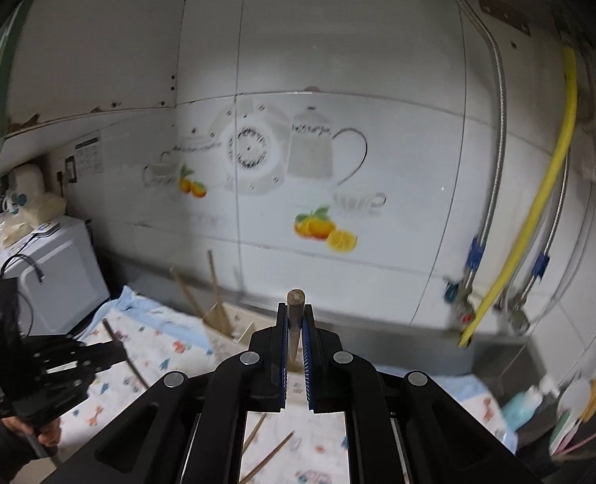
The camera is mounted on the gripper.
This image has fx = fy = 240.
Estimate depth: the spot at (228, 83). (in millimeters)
307 mm
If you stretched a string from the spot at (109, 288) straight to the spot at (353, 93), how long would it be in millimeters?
783 mm
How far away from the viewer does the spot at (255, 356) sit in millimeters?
77 mm
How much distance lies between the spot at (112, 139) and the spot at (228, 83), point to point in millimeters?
336 mm
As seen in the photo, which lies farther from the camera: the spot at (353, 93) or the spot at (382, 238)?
The spot at (382, 238)
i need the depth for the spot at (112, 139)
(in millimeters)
404 mm
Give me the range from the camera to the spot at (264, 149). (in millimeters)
342 mm
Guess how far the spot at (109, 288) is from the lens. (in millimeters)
565 mm
